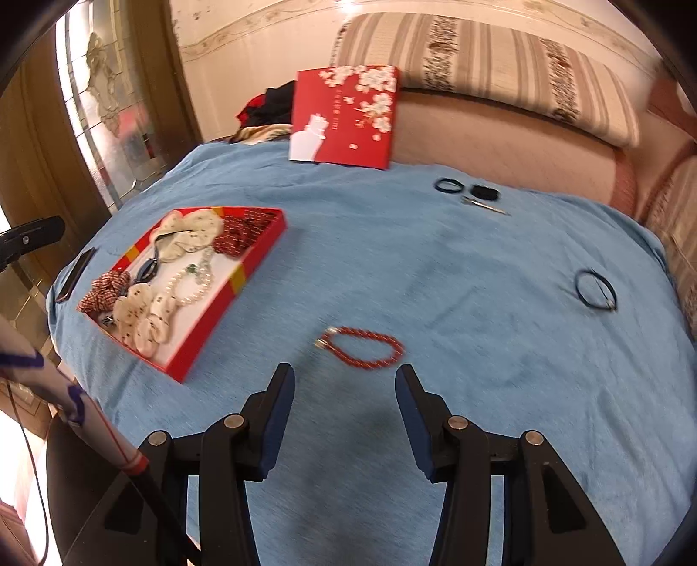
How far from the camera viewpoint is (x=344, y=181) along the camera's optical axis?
0.45 metres

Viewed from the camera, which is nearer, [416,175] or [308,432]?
[308,432]

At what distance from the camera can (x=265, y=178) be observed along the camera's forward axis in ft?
1.67

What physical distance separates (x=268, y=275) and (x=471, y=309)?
0.23 metres

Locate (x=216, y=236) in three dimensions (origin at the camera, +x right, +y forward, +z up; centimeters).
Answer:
(-18.5, 35.0, 9.4)

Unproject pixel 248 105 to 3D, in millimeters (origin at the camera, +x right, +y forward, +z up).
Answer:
(-370, 785, 759)

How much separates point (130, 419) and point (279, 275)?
0.24 meters

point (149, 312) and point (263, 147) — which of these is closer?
point (149, 312)

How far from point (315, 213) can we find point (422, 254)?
0.17 metres

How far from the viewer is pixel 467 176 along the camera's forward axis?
0.47 metres

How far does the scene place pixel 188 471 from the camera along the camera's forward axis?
6.2 centimetres

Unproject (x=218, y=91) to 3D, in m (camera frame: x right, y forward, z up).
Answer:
(-0.594, 0.866, 0.990)

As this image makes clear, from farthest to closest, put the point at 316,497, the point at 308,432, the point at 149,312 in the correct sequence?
the point at 149,312 → the point at 308,432 → the point at 316,497

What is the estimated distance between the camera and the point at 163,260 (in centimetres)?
33.4

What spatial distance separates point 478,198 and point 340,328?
0.34 metres

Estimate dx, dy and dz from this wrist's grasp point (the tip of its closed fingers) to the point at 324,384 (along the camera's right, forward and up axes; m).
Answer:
(-0.018, 0.088, -0.033)

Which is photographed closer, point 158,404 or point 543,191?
point 158,404

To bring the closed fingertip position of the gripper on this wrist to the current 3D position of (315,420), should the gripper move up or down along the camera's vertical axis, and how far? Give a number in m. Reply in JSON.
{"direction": "down", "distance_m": 0.058}

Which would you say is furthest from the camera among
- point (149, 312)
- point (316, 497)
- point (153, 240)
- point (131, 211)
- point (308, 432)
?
point (131, 211)

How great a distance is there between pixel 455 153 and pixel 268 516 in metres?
0.66

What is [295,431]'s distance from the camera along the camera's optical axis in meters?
0.19

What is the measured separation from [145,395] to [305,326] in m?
0.19

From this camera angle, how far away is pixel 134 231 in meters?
0.45

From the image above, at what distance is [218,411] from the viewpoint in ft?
0.66

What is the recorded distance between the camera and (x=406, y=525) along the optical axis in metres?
0.13

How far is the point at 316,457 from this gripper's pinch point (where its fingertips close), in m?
0.10

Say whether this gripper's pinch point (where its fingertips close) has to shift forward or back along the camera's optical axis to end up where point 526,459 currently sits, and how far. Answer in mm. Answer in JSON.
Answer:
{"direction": "back", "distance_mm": 75}
